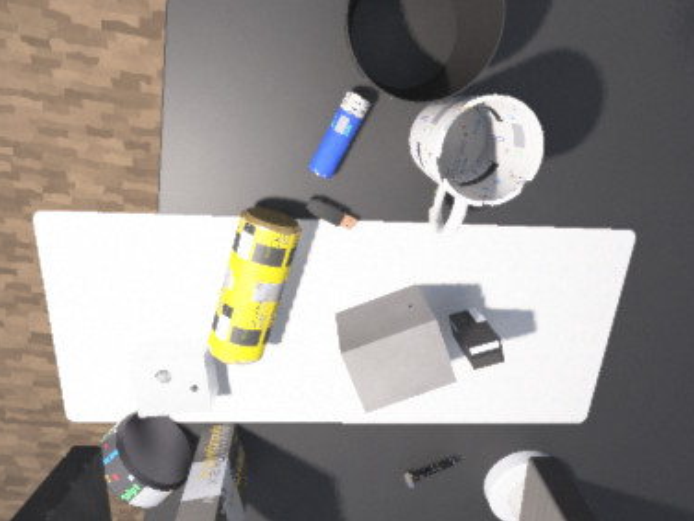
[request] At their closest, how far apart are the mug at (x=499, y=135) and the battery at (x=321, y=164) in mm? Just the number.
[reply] 42
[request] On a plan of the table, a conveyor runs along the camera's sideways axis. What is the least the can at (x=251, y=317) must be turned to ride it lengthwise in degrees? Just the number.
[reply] 72
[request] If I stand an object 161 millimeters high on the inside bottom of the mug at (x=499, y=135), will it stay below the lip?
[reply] No.
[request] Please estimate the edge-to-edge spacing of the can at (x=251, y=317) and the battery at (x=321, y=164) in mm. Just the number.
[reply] 44
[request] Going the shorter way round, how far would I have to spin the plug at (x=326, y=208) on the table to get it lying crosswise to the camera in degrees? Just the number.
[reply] 28
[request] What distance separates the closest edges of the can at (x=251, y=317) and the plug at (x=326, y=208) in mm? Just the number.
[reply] 14
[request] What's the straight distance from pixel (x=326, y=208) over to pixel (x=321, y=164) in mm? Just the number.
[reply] 41
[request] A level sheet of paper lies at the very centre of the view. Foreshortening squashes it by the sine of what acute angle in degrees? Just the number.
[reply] 70
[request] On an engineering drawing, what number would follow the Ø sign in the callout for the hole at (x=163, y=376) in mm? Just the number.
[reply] 16
